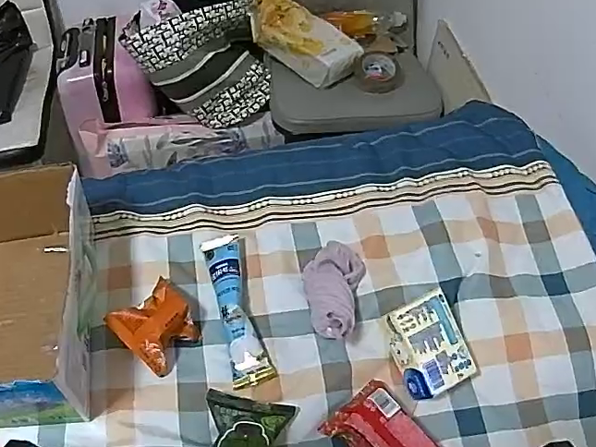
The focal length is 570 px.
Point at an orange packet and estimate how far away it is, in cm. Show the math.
Location: (153, 337)
Edge pixels: (130, 350), (184, 296)
Apparent size = √((184 - 130)² + (350 - 296)²) = 76 px
Physical size ≈ 7.6 cm
Distance from the camera = focal length × physical size / apparent size = 570 × 7.6 / 76 = 57.0 cm
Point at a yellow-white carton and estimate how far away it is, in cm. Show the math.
Location: (431, 344)
Edge pixels: (407, 305), (449, 389)
Apparent size = √((449 - 407)² + (389 - 305)²) = 94 px
Physical size ≈ 9.2 cm
Distance from the camera = focal length × physical size / apparent size = 570 × 9.2 / 94 = 55.8 cm
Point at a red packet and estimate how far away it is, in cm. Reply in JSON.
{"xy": [383, 440], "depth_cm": 50.0}
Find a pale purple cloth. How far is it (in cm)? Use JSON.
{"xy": [334, 288], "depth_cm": 57.6}
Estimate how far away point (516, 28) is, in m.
0.910
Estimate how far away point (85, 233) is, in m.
0.570
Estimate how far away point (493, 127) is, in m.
0.725
